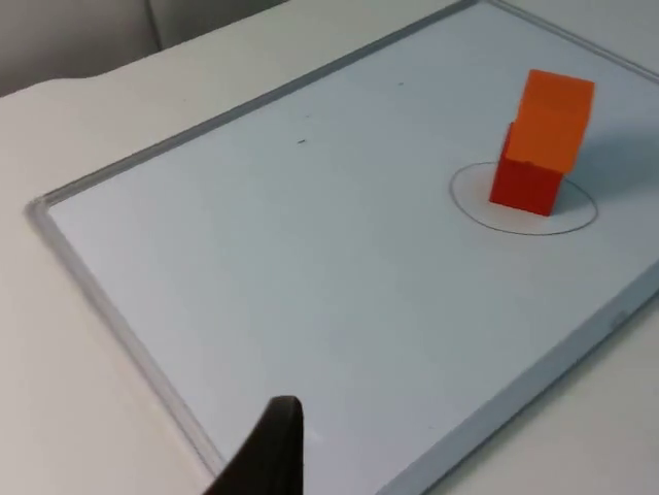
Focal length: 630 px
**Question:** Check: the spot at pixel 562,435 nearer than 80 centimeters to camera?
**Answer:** yes

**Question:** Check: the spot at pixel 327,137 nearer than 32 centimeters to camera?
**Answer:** no

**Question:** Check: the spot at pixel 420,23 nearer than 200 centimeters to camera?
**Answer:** yes

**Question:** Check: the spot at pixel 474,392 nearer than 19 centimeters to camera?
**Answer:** no

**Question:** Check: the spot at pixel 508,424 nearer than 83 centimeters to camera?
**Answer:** yes

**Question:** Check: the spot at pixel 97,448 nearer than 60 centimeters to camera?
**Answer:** yes

